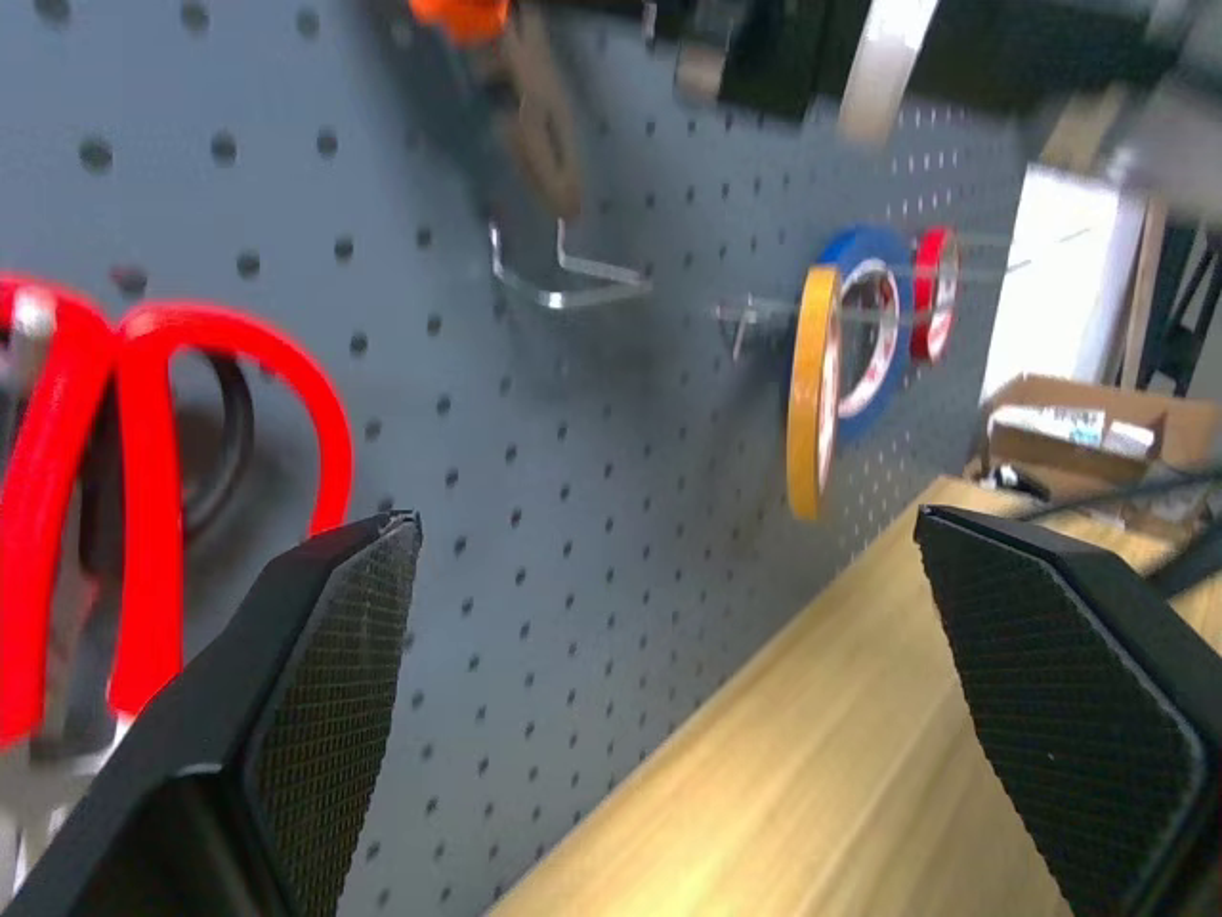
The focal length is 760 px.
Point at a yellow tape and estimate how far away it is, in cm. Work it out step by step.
Pixel: (808, 394)
Opposite edges: (804, 519), (822, 265)
Apparent span = √((822 − 804)² + (519 − 265)²) = 255 px
Physical span ≈ 10.6 cm
Depth = focal length × physical span ÷ apparent span = 760 × 10.6 ÷ 255 = 31.6 cm
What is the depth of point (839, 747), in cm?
37.7
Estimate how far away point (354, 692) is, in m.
0.078
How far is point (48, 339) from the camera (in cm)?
12.2
